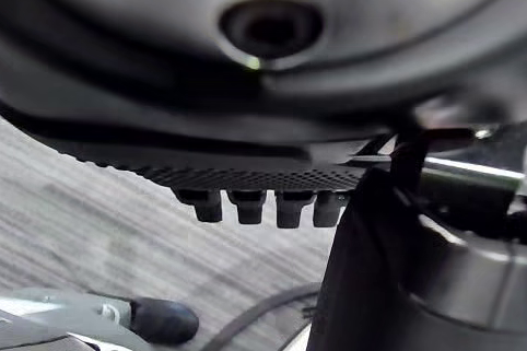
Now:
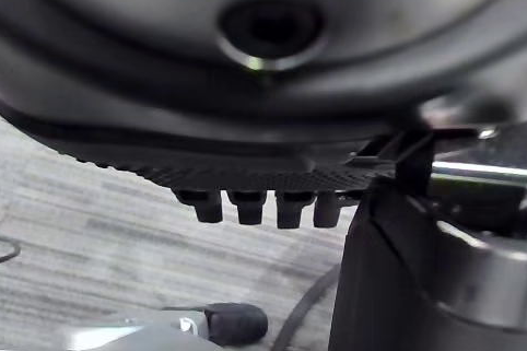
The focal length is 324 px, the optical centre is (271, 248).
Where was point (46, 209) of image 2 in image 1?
[8, 162]
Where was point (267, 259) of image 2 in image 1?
[215, 268]
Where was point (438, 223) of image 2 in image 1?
on the gripper
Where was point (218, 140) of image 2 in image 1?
on the gripper
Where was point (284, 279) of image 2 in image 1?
[227, 291]
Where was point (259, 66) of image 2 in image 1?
moved
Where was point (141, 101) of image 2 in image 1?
on the gripper
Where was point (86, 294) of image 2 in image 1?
[19, 255]
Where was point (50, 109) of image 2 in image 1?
on the gripper
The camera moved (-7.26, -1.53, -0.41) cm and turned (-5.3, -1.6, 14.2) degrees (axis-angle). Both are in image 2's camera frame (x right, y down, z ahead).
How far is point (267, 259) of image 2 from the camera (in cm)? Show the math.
In image 1: (215, 268)
Lens distortion: small
With the camera's turn undone = (215, 268) rotated by (5.3, 1.6, -14.2) degrees = (227, 250)
Parallax in x = 227 - 267 = -40 px
Pixels from centre = 227 - 271 = -44 px
Depth = (focal length * move right - pixels from centre * move ahead) / parallax = (324 * (-7.26) - (-44) * (-0.41)) / (-40) = (-2352.24 - 18.04) / (-40) = -2370.28 / (-40) = 59.3 cm
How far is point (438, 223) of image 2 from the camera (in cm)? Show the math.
In image 1: it moves with the camera, so can't triangulate
Depth by eye: about 4.2 cm
